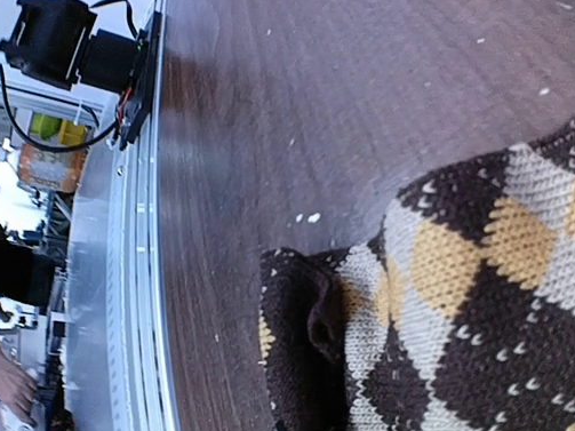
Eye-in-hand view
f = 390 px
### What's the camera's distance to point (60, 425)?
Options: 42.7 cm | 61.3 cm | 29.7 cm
42.7 cm

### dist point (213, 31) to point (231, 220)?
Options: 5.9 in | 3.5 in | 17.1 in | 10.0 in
5.9 in

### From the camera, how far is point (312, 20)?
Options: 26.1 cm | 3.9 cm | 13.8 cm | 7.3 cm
13.8 cm

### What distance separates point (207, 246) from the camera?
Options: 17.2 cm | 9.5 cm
17.2 cm

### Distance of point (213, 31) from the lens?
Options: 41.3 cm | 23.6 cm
23.6 cm

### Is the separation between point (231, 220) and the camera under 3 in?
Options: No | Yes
No

